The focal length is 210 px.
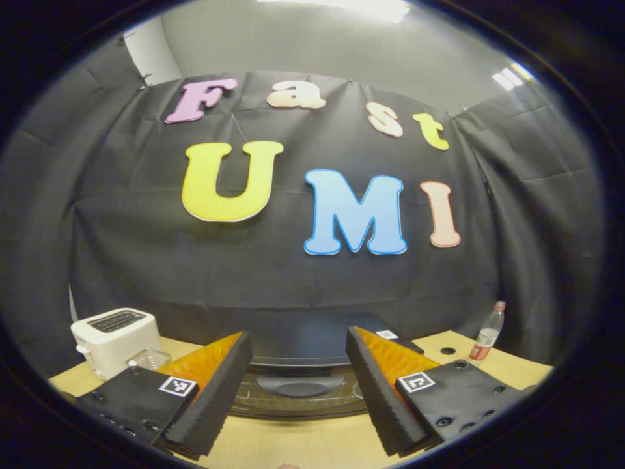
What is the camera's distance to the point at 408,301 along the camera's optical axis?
2.176 ft

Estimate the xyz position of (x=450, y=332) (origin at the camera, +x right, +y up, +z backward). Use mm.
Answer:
(588, -448, -627)

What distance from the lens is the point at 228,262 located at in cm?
59.4

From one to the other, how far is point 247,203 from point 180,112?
663 mm

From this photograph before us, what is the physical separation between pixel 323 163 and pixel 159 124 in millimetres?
770

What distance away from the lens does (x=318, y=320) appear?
43.5 centimetres

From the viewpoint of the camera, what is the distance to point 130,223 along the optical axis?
1.679ft

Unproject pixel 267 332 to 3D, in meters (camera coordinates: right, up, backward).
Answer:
(-0.082, -0.215, -0.353)

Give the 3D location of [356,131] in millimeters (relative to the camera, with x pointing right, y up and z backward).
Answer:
(199, 501, -781)

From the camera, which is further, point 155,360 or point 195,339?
point 195,339

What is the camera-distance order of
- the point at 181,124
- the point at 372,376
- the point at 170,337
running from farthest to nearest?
the point at 181,124
the point at 170,337
the point at 372,376

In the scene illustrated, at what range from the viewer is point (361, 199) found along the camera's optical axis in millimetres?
712

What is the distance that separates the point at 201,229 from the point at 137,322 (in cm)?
37.9

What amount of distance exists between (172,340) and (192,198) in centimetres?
56.5

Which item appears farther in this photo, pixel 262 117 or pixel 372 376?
pixel 262 117

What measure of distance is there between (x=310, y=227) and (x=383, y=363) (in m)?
0.58

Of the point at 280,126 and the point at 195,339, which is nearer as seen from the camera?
the point at 195,339

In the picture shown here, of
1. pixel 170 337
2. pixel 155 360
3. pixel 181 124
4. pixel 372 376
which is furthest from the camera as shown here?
pixel 181 124

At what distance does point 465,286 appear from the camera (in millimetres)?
707

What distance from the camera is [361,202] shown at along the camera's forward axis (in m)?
0.71

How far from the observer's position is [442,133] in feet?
3.07

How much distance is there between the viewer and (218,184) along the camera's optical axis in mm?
627

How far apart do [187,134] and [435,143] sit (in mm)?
1197
